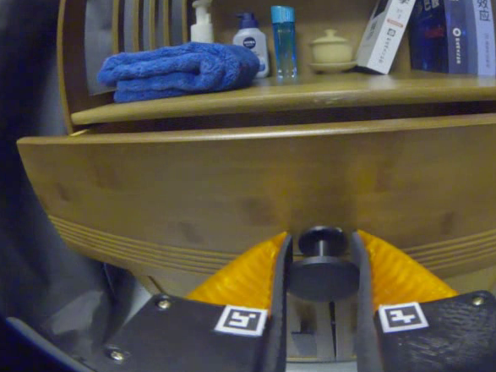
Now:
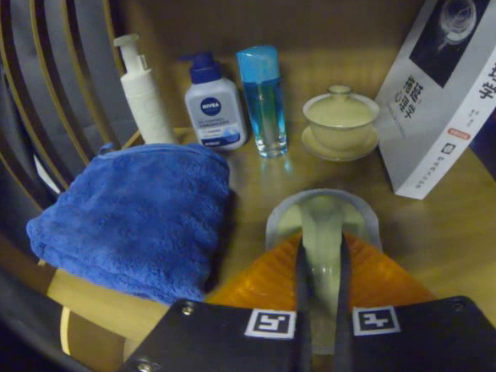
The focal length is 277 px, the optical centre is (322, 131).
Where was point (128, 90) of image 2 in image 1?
[194, 34]
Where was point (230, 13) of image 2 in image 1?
[264, 0]
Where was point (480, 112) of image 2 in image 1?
[403, 10]
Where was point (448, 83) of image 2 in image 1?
[385, 9]
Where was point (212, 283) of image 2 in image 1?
[240, 86]
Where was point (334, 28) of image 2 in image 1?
[326, 9]
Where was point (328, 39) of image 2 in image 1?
[323, 15]
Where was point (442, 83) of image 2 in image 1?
[383, 10]
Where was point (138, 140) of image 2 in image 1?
hidden
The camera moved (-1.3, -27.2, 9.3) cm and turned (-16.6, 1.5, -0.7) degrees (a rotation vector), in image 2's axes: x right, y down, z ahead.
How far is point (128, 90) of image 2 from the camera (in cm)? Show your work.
In image 1: (194, 34)
Lens distortion: too large to triangulate
Depth by eye ≈ 26.3 cm
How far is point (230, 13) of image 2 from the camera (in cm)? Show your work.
In image 1: (264, 0)
Lens distortion: too large to triangulate
Depth by eye ≈ 29.2 cm
